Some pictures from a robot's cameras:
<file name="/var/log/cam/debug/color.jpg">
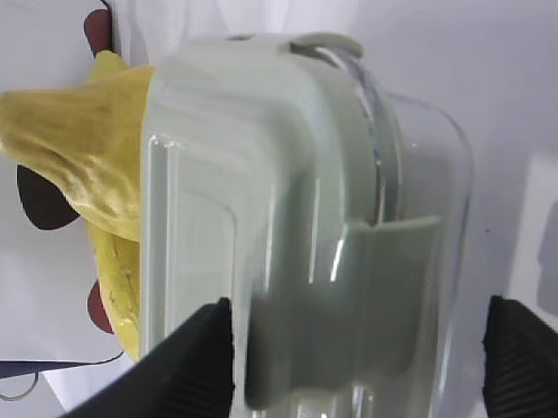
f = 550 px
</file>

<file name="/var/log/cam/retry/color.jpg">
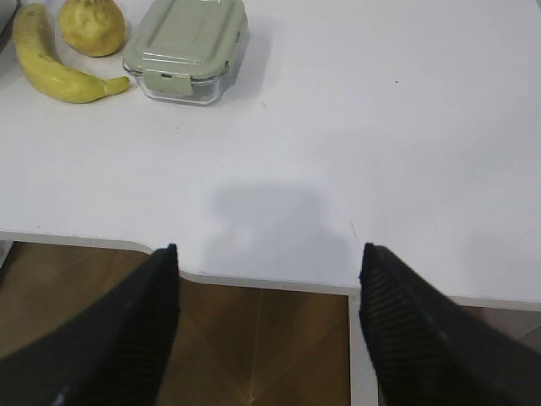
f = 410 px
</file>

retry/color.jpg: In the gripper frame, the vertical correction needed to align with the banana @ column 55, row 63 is 12 mm up.
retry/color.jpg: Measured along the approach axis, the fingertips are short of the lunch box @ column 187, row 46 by 324 mm.
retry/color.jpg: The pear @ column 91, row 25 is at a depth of 441 mm.
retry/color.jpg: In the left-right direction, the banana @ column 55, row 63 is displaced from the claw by 208 mm to the left.
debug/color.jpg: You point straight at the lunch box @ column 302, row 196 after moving 10 mm to the left and 34 mm up.
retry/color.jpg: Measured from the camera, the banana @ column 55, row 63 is 422 mm away.
